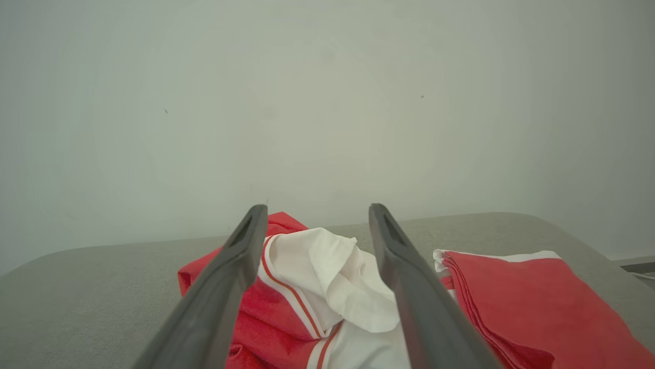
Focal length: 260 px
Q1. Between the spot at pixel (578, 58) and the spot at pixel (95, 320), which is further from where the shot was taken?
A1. The spot at pixel (578, 58)

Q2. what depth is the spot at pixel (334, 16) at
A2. Approx. 485 mm

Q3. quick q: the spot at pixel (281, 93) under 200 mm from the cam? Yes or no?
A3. No

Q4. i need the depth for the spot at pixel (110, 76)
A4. Approx. 543 mm

